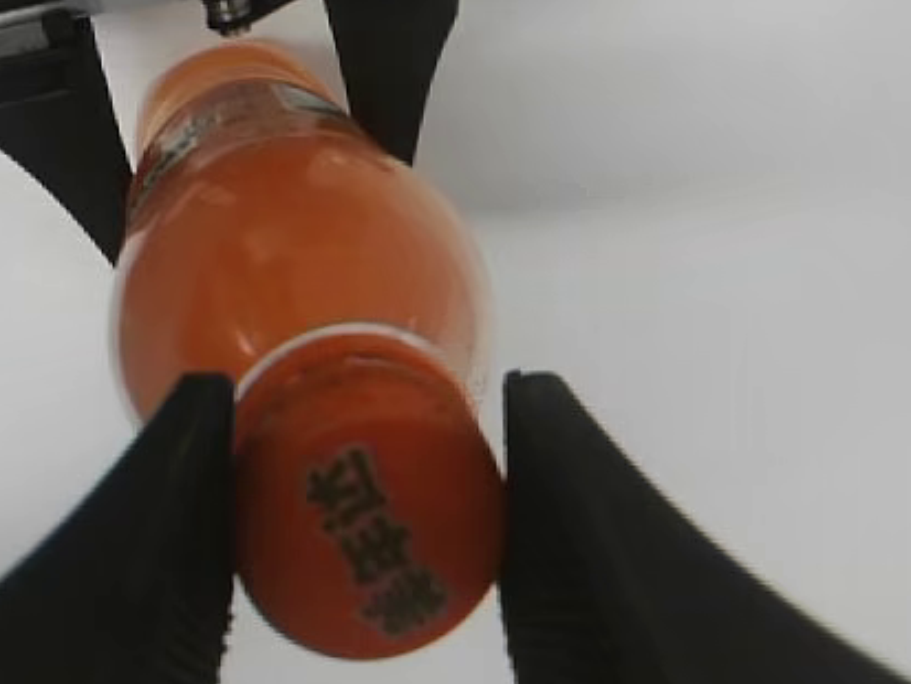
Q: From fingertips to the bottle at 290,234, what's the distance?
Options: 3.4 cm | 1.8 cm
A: 3.4 cm
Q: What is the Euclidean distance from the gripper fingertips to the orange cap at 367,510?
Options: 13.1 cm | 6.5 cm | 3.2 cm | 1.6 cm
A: 1.6 cm
